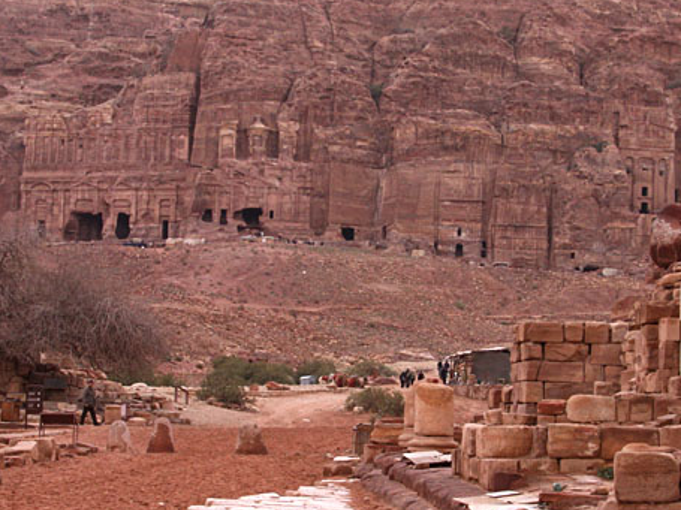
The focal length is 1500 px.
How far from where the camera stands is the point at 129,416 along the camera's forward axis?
33.9 meters

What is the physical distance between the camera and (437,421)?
841 inches

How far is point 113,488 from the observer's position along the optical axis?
1833 centimetres

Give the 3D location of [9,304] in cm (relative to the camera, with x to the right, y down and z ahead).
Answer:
(-799, 120, 3686)

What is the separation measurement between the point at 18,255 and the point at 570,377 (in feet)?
66.1

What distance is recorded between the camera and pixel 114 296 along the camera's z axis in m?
43.1

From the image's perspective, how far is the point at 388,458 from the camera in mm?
21253

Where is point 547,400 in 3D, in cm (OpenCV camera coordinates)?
(297, 209, 2144)

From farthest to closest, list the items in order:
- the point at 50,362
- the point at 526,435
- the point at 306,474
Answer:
the point at 50,362, the point at 306,474, the point at 526,435

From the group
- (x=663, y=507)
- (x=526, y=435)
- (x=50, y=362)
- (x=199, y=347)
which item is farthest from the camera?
(x=199, y=347)

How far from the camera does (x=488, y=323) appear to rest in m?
74.0

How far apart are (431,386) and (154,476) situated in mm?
4136

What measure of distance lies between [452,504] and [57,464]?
919 centimetres

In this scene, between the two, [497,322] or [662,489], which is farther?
[497,322]

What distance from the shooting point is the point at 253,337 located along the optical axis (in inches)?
2461

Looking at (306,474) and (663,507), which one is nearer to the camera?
(663,507)

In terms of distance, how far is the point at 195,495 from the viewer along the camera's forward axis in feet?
57.5

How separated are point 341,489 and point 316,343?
146 feet

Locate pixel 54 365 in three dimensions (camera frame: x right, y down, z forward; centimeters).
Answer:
(-696, 270, 3705)

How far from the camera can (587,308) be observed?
3088 inches

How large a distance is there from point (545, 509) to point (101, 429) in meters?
18.1

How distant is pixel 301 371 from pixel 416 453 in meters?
35.4

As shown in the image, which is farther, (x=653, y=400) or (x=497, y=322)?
(x=497, y=322)
